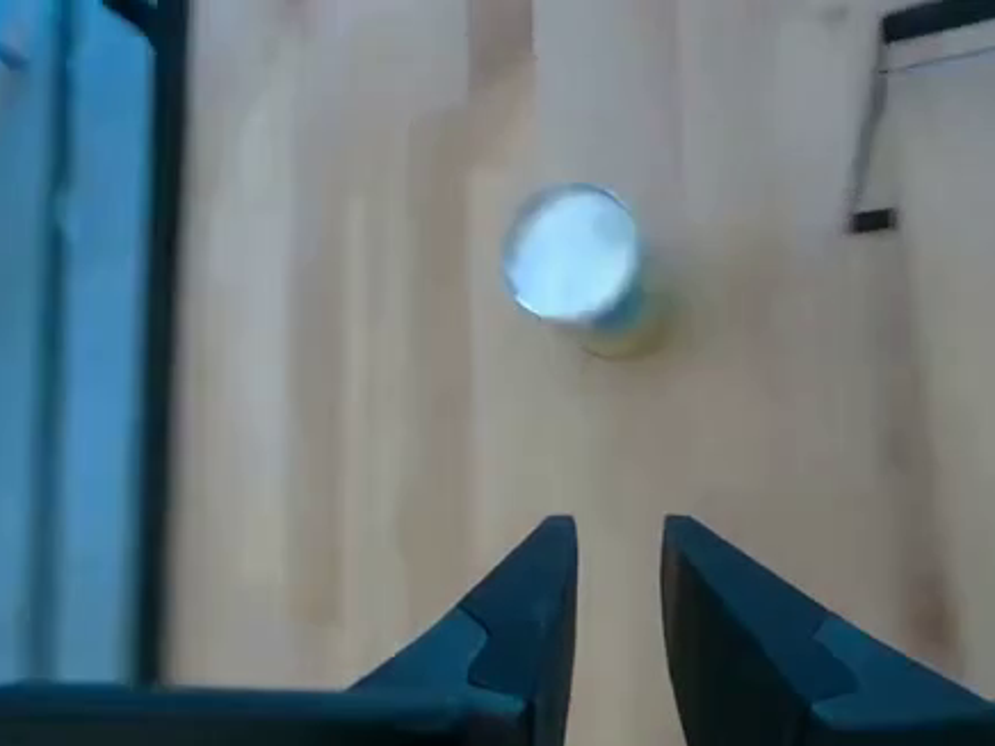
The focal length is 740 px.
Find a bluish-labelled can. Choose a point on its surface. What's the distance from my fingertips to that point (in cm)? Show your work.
Where the fingertips would meet: at (615, 548), depth ≈ 11.0 cm
Bluish-labelled can: at (578, 284), depth ≈ 35.1 cm
Forward = object depth − fingertip depth = 35.1 − 11.0 = 24.1 cm
Right of the fingertips ≈ 0.5 cm
Down from the fingertips ≈ -8.3 cm
Total distance = √(forward² + right² + down²) = √(24.1² + 0.5² + (-8.3)²) = 25.5 cm
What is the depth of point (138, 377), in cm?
55.6
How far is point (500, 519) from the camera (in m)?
0.452
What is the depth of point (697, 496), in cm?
41.5
